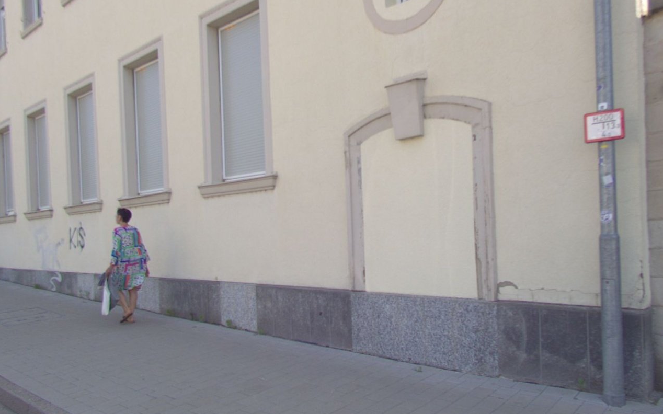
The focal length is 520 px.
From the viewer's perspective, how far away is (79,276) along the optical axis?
10197 millimetres

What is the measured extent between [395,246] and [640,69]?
2461 millimetres

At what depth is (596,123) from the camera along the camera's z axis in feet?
11.9

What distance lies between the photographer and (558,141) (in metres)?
4.04

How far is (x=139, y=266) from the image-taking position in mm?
7399

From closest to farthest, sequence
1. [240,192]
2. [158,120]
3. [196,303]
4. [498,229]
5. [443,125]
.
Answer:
[498,229] < [443,125] < [240,192] < [196,303] < [158,120]

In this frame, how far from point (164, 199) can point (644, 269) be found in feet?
21.3

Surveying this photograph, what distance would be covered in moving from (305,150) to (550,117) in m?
2.73

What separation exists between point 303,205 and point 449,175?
1912 mm

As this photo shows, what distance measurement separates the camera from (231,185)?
6796 mm

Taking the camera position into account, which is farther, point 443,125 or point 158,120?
point 158,120

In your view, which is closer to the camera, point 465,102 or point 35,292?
point 465,102

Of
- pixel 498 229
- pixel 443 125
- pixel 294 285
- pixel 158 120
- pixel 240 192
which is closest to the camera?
pixel 498 229

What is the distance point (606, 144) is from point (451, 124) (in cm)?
138

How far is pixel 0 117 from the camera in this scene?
1347cm

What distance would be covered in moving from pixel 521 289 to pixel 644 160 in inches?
50.8

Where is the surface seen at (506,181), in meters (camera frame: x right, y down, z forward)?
(1.45, -0.20, 4.29)

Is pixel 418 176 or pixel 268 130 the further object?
pixel 268 130

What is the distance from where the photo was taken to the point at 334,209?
18.4 feet

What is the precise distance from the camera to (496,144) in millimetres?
4360

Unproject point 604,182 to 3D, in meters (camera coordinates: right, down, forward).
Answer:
(2.01, -0.17, 3.80)

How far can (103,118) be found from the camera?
9448 mm

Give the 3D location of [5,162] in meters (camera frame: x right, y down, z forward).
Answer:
(-8.51, -1.11, 13.89)
